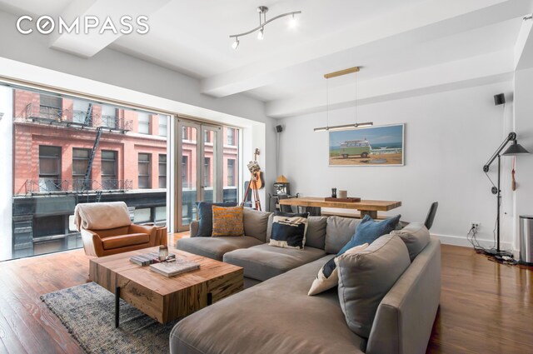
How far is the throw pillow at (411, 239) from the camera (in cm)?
196.4
